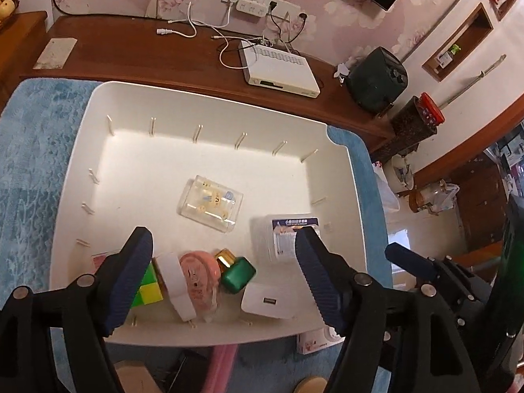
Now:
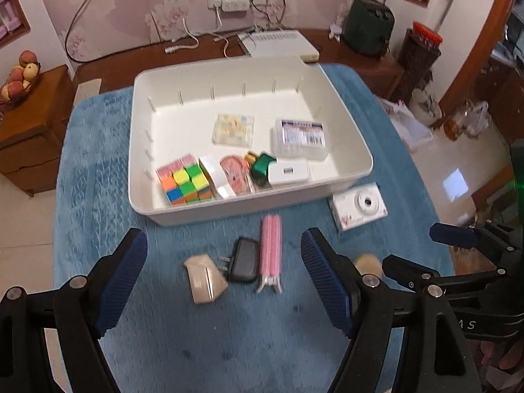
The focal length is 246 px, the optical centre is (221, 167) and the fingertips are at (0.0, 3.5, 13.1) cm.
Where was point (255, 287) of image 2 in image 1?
out of view
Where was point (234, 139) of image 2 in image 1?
[207, 217]
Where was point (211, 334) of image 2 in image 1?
out of view
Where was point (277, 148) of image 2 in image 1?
[259, 245]
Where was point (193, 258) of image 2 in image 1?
[127, 368]
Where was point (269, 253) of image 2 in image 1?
[216, 378]
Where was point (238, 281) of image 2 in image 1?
out of view
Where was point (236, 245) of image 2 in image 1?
[179, 359]
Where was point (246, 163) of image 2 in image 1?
[217, 270]
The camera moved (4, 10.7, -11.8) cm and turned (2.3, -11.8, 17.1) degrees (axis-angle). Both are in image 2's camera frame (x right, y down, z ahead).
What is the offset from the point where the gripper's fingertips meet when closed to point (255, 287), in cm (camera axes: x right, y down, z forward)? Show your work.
Same point in image 1: out of view, so can't triangulate
Depth by eye: about 28.8 cm
Right of the camera: about 4.3 cm
Down from the camera: about 15.5 cm
From the fingertips = (right, down, depth) - fingertips = (4.3, 15.5, 28.8) - (0.0, 3.5, 13.1) = (4.3, 12.0, 15.7) cm
Would closing now pinch that exact spot? no
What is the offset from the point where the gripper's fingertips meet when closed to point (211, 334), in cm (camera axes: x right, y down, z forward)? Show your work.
Same point in image 1: out of view, so can't triangulate
Depth by eye: about 25.7 cm
Right of the camera: about -1.3 cm
Down from the camera: about 21.0 cm
From the fingertips = (right, down, depth) - fingertips = (-1.3, 21.0, 25.7) - (0.0, 3.5, 13.1) = (-1.3, 17.5, 12.6) cm
Would closing now pinch that exact spot? no
